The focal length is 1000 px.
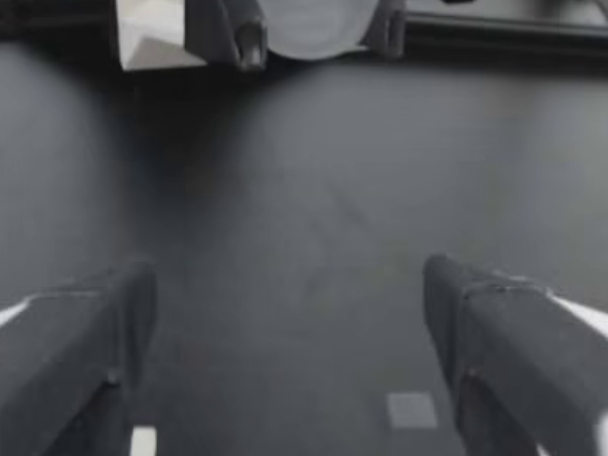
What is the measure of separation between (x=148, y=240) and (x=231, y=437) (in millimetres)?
122

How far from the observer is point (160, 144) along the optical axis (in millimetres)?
525

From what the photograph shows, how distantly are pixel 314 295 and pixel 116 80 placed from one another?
0.206 m

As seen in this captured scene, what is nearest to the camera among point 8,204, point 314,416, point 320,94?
point 314,416

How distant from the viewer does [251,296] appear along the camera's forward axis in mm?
437

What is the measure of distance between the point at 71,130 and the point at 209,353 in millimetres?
178

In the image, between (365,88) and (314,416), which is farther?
(365,88)

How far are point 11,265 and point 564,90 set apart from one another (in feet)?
1.167

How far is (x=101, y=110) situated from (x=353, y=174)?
0.143 meters

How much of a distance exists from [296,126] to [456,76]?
12.4cm

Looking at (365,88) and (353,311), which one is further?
(365,88)

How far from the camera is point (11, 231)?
0.457m

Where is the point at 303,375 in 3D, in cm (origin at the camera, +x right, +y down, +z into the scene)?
(0.0, 5.9, 40.3)

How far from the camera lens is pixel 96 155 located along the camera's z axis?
51.1cm

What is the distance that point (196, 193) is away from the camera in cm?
49.3

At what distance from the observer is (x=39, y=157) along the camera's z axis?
50.4 cm

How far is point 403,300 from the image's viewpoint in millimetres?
446

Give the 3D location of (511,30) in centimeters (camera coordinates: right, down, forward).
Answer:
(13.2, -12.6, 63.8)

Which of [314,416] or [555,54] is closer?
[314,416]

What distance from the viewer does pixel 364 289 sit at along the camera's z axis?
449 millimetres

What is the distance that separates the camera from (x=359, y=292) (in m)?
0.447

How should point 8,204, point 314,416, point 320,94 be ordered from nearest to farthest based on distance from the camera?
point 314,416 < point 8,204 < point 320,94

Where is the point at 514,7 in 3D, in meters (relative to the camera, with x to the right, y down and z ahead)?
(0.148, -0.156, 0.703)
